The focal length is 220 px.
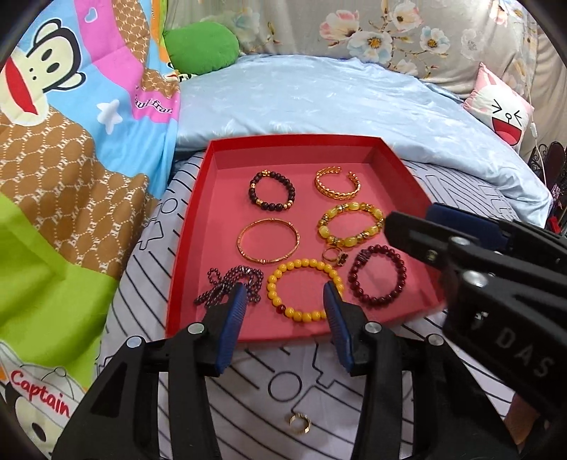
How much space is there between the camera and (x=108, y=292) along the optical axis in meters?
0.17

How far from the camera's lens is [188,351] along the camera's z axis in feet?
0.20

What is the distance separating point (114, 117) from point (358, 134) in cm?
39.3

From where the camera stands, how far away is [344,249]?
0.21 metres

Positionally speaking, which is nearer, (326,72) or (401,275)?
(401,275)

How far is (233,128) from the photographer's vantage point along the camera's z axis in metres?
0.30

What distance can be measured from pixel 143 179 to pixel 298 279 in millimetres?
239

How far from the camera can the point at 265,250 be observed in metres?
0.21

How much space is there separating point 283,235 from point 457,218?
0.537 ft

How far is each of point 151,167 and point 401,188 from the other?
344 millimetres

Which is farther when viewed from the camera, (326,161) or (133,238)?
(326,161)

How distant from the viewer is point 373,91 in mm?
495

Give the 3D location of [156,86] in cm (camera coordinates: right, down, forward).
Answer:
(-30.0, -33.9, 36.7)

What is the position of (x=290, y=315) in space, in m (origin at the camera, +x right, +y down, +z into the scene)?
(0.005, 0.070, 0.168)

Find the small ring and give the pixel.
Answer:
(335, 255)

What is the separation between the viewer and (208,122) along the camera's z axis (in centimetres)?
31.6

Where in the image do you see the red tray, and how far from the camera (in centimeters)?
(198, 226), 20.6 centimeters

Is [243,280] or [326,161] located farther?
[326,161]

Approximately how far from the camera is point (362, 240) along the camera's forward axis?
0.724 feet
